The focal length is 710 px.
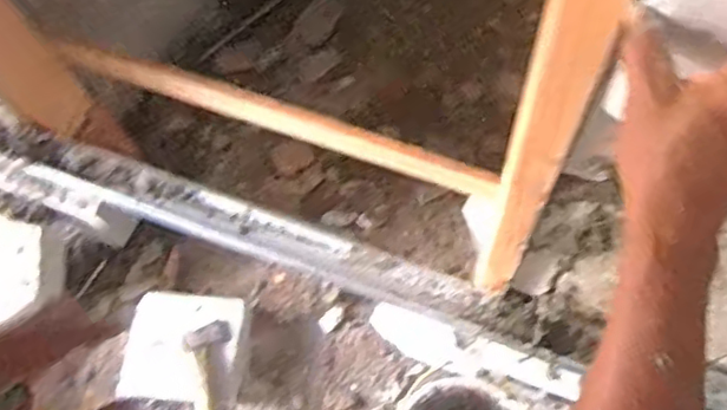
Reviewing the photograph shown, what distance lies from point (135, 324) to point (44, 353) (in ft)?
0.591

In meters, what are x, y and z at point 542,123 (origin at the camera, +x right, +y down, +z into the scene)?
(0.160, -0.073, 0.628)

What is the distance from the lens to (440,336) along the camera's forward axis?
1421mm

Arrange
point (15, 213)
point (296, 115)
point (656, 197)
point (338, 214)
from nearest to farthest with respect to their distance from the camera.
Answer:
point (656, 197), point (296, 115), point (15, 213), point (338, 214)

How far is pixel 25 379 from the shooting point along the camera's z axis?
1413 millimetres

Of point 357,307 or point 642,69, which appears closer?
point 642,69

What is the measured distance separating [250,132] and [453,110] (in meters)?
0.470

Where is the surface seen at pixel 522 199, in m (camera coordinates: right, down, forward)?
(0.170, -0.006, 0.754)

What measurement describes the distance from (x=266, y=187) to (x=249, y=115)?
0.442 meters

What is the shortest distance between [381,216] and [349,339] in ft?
0.880

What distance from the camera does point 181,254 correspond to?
1521 mm

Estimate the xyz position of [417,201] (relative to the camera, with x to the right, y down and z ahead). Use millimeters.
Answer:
(115, -8, 1513)

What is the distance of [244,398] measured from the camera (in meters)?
1.406

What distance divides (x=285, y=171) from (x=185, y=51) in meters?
0.389

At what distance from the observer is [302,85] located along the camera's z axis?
170.0 centimetres

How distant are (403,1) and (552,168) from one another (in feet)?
3.722

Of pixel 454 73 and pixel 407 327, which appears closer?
pixel 407 327

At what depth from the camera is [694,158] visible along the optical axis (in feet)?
1.146

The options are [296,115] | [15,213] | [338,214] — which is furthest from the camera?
[338,214]

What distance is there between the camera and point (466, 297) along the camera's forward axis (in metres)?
1.123

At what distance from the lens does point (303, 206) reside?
1561mm

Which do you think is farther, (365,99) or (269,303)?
(365,99)

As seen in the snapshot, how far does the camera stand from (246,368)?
4.711 feet
